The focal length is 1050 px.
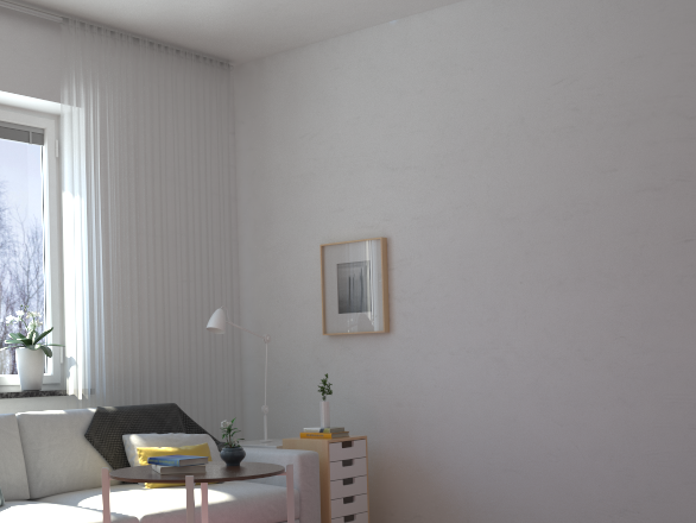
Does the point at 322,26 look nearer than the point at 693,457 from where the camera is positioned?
No

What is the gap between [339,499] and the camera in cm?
537

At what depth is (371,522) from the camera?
19.2ft

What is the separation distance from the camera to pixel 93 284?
548 centimetres

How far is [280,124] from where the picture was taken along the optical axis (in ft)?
21.0

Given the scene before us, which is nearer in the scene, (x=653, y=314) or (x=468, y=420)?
(x=653, y=314)

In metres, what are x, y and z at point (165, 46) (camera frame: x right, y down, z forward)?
(-1.05, -1.23, 6.09)

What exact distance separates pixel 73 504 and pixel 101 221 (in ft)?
5.50

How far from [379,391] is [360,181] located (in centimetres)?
119

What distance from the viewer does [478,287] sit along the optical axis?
554cm

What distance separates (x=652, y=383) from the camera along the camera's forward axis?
498 cm

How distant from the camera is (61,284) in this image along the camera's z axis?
18.7 ft

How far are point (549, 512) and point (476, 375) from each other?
780mm

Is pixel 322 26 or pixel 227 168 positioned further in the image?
pixel 227 168

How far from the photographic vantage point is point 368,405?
590 cm

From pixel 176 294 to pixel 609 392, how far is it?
2421 millimetres

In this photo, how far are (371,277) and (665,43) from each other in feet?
6.20

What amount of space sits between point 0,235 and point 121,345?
864mm

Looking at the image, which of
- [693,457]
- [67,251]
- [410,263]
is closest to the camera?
[693,457]

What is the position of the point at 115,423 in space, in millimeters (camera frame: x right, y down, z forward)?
(-1160, 809, 5153)

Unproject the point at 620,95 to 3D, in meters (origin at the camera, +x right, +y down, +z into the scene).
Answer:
(1.27, -0.77, 5.16)

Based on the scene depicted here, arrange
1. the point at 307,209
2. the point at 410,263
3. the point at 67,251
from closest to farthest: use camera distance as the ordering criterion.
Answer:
the point at 67,251
the point at 410,263
the point at 307,209

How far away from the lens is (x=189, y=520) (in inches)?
130
